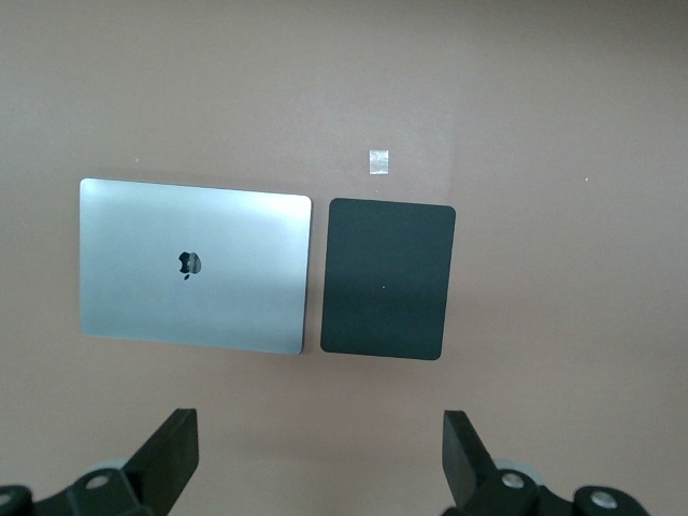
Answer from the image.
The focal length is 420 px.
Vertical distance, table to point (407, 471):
0.000 m.
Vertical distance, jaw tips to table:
0.390 m.
